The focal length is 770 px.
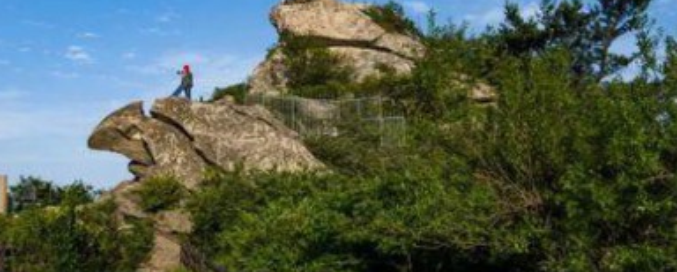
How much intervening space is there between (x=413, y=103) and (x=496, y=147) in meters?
24.0

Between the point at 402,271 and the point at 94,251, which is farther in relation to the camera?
the point at 402,271

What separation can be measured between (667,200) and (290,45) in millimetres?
34063

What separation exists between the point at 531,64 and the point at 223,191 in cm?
1655

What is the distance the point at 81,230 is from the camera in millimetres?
13150

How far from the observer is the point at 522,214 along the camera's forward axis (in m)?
12.4

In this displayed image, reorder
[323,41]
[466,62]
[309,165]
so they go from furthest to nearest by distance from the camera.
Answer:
1. [323,41]
2. [466,62]
3. [309,165]

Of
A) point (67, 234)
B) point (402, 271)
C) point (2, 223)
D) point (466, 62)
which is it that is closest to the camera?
point (67, 234)

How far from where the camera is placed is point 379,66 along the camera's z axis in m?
41.5

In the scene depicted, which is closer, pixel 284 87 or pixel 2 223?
pixel 2 223

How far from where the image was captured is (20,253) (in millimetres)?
12544

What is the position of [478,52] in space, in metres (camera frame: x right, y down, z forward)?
(6.91, -4.14, 38.57)

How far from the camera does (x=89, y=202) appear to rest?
29.8 m

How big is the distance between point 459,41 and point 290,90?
9.24m

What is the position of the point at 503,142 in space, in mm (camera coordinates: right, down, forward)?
(2729, 106, 12903)

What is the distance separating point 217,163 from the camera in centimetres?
3141

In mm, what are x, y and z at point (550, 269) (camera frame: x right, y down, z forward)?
(3024, 1902, 11052)

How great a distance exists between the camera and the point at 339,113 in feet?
116

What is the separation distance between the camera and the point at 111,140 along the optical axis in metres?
33.8

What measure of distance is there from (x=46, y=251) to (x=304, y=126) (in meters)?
23.7

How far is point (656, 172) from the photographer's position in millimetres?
10536

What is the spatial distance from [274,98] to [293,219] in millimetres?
17277

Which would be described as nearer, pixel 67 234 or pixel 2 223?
pixel 67 234
